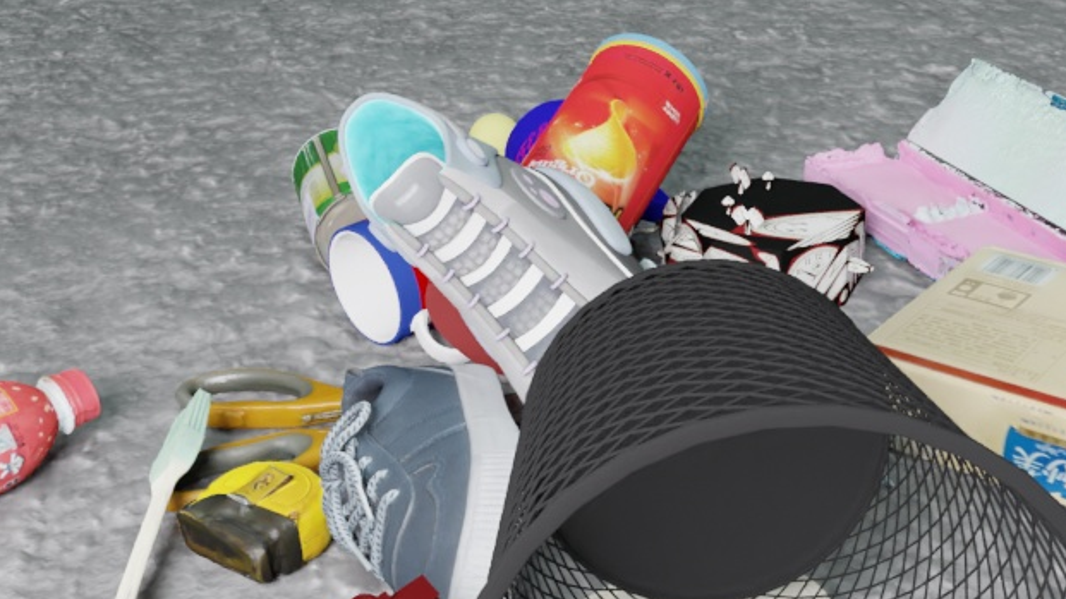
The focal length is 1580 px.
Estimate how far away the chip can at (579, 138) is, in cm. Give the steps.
Opposite edges: (428, 319), (693, 64)
Real span across the line of sight ≈ 21.7 cm
Span in pixels = sqrt((693 - 428)^2 + (319 - 64)^2) = 368 px
Depth = focal length * real span / span in pixels = 1580 * 21.7 / 368 = 93.2 cm
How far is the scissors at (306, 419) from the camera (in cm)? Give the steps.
Opposite edges: (168, 499), (510, 396)
Real span across the line of sight ≈ 19.2 cm
Span in pixels = sqrt((510 - 168)^2 + (499 - 396)^2) = 357 px
Depth = focal length * real span / span in pixels = 1580 * 19.2 / 357 = 85.0 cm
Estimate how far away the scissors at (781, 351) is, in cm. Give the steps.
Opposite edges: (636, 475), (881, 473)
Real span across the line of sight ≈ 12.3 cm
Span in pixels = sqrt((881 - 636)^2 + (475 - 473)^2) = 245 px
Depth = focal length * real span / span in pixels = 1580 * 12.3 / 245 = 79.3 cm
